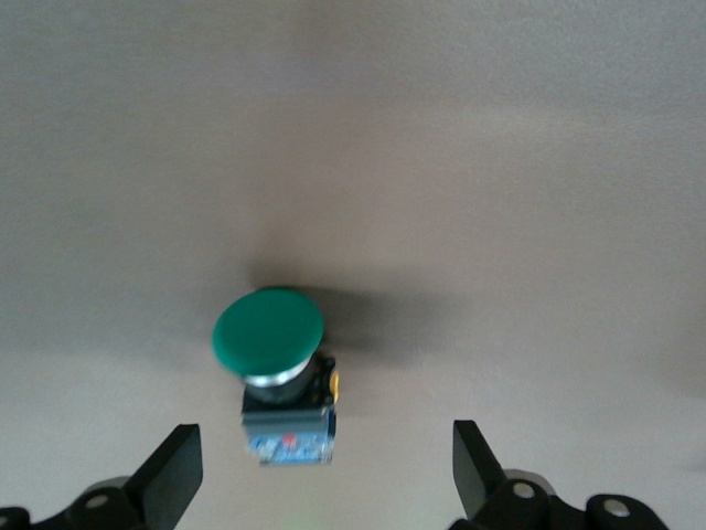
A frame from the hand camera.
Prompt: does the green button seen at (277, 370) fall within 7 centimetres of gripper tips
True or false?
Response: true

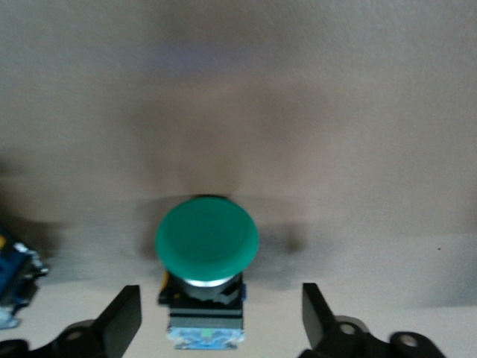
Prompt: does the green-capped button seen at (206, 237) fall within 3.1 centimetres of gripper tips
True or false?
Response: false

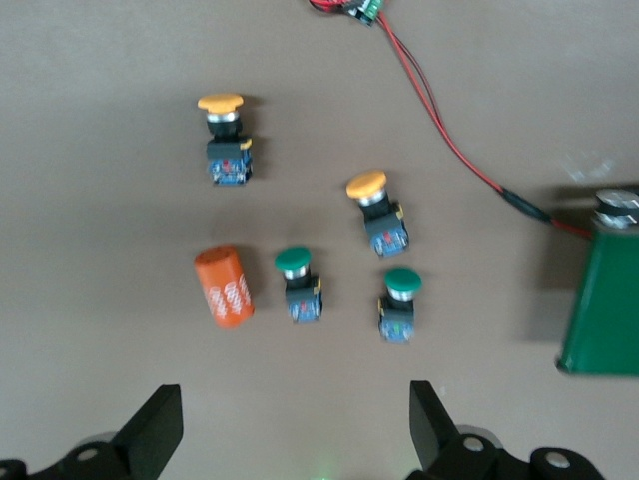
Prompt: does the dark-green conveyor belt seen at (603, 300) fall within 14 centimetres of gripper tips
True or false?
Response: false

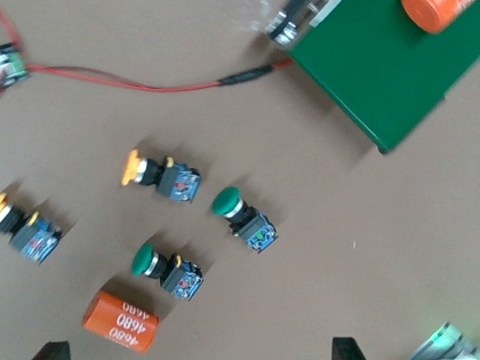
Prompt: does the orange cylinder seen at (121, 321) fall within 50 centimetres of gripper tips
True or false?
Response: true

